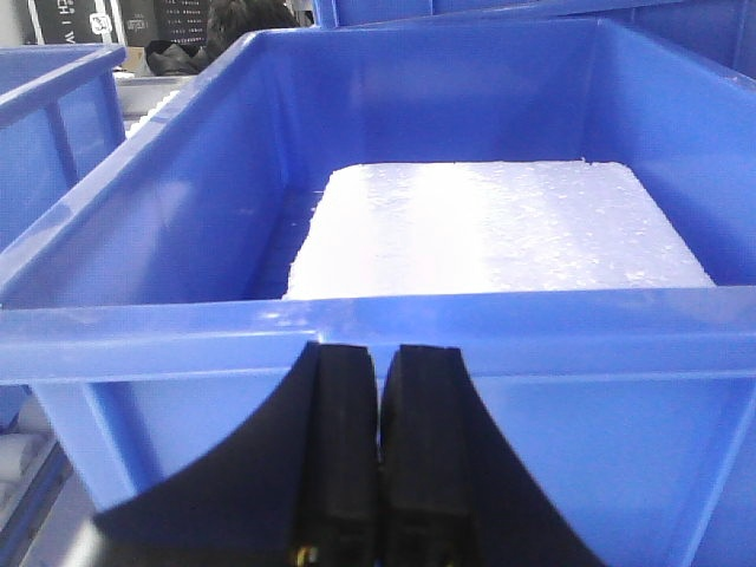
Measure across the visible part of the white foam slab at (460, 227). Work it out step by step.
True span ≈ 23.6 cm
Edges: (308, 232), (669, 221)
Span in pixels = √((669 − 308)² + (232 − 221)²) = 361 px
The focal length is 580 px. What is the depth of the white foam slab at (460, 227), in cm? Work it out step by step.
Depth = focal length × true span / span in pixels = 580 × 23.6 / 361 = 37.9 cm
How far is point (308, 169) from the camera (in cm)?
61.5
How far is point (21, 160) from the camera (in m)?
0.462
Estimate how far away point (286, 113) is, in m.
0.588
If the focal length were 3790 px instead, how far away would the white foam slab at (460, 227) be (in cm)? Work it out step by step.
Depth = focal length × true span / span in pixels = 3790 × 23.6 / 361 = 247.8 cm
